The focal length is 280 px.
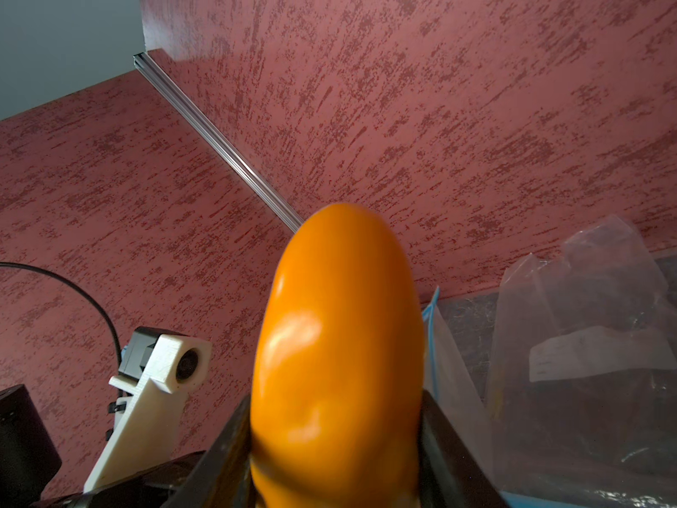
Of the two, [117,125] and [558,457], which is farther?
[117,125]

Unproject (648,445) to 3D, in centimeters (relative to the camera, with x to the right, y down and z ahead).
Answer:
(27.3, 15.8, 25.6)

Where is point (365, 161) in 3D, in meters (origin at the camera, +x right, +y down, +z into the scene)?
(0.053, -0.169, 0.558)

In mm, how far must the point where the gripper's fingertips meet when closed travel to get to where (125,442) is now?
155

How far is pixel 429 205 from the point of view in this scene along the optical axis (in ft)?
1.780

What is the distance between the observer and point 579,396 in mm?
322

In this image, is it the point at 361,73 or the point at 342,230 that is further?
the point at 361,73

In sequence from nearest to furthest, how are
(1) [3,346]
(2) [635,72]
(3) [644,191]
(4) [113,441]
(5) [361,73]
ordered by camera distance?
(4) [113,441], (2) [635,72], (3) [644,191], (5) [361,73], (1) [3,346]

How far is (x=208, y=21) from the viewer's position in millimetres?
549

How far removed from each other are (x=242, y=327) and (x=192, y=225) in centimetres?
26.4

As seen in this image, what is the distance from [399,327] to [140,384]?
17.9 cm

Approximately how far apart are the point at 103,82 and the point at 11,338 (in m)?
0.566

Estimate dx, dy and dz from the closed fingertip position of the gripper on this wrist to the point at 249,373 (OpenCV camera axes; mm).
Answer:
(-212, 216, 584)

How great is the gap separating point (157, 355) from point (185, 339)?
0.057 feet

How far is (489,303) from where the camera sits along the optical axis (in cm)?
53.8

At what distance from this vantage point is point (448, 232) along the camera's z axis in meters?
0.560

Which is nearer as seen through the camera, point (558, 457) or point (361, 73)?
point (558, 457)

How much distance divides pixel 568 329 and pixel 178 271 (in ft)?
2.428

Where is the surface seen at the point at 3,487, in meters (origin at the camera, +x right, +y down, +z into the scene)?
(-0.191, 0.124, 0.163)

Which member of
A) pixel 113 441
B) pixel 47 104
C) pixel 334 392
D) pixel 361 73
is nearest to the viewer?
pixel 334 392

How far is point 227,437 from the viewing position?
0.256 feet

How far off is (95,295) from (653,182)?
92.0 cm

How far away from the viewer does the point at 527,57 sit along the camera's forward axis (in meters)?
0.328

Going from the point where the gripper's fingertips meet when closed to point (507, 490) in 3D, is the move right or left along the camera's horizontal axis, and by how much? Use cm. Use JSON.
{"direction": "right", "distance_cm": 18.2}

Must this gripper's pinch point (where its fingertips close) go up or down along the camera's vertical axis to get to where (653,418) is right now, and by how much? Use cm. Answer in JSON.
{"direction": "down", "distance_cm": 9.2}

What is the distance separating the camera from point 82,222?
0.600 m

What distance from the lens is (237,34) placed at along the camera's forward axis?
53.1cm
